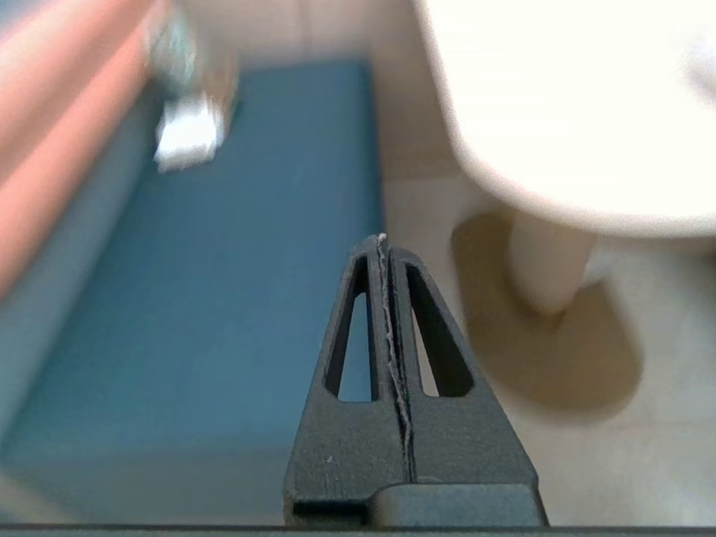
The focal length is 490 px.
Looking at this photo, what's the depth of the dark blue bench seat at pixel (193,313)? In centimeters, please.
70.4 cm
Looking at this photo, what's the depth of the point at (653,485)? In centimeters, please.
96.4 cm
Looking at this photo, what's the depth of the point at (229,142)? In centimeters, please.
106.1 cm
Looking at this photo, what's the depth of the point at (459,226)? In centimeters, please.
154.3 cm
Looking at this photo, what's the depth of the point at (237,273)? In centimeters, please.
75.8 cm
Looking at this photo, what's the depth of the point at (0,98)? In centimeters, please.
60.9 cm
